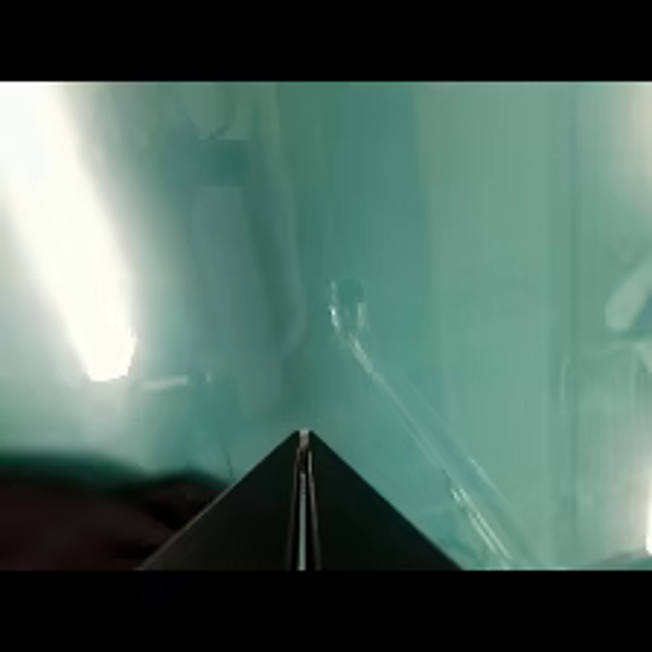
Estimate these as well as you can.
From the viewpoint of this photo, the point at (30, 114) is 11.4 in away.
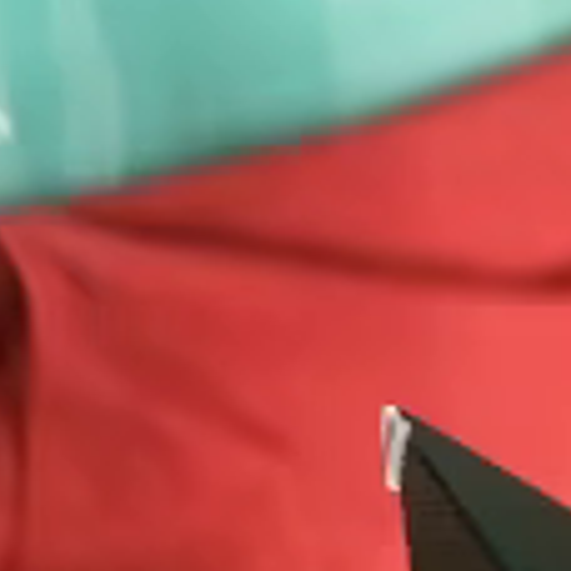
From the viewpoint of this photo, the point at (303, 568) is 12.5 in away.
